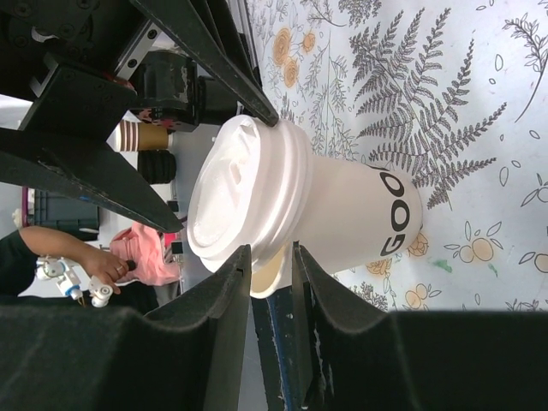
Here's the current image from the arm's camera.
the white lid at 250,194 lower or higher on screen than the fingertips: Higher
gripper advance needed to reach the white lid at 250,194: 1.9 centimeters
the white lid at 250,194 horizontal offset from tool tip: Left by 0.9 centimeters
